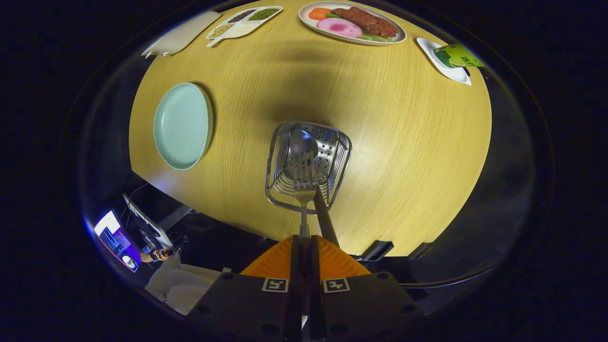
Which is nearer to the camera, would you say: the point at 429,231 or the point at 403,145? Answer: the point at 403,145
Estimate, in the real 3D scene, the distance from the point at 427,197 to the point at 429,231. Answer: about 0.139 m
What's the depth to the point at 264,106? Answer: about 0.223 m
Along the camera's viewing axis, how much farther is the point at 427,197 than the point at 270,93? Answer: about 0.044 m
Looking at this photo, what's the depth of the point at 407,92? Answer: about 0.181 m
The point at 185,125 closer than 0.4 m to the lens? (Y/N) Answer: Y
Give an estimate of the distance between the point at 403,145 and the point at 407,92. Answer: about 0.108 m
